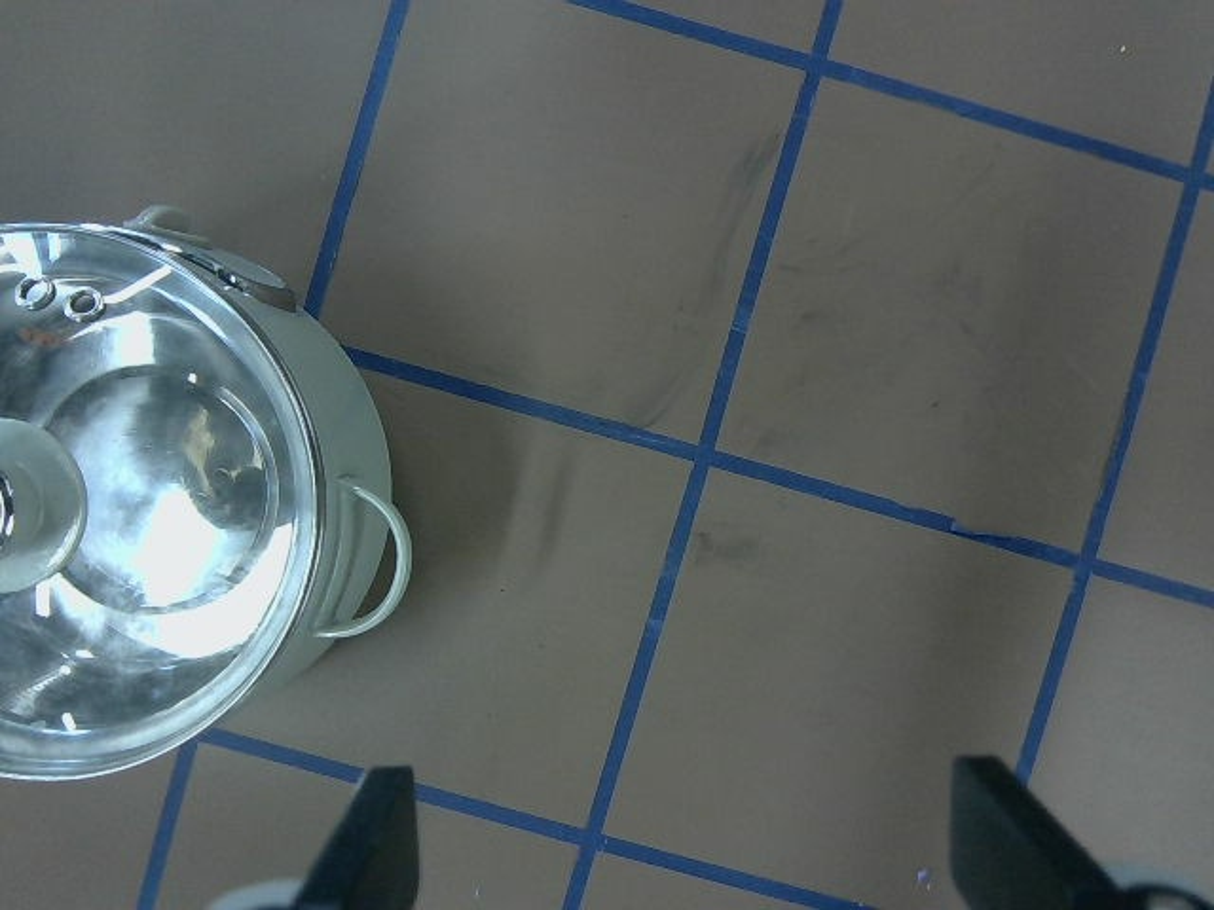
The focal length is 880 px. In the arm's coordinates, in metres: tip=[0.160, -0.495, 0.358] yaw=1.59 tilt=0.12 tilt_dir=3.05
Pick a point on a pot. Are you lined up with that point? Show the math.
Pot: at (200, 516)
Where the gripper would land: (627, 568)
Offset right in the image ~ -0.214 m
Offset up in the image ~ 0.039 m
Image right, in the arm's axes = (cos(yaw), sin(yaw)) = (cos(1.59), sin(1.59)) = (-0.019, 1.000)
Image up, in the arm's axes = (-sin(yaw), cos(yaw)) = (-1.000, -0.019)
Move = offset right * image right + offset up * image up = -0.214 * (-0.019, 1.000) + 0.039 * (-1.000, -0.019) = (-0.035, -0.215) m
New position = tip + move = (0.160, -0.495) + (-0.035, -0.215) = (0.125, -0.710) m
Length of the move = sqrt((-0.035)**2 + (-0.215)**2) = 0.218 m
Lined up (within 0.02 m)? 0.218 >= 0.02, so no
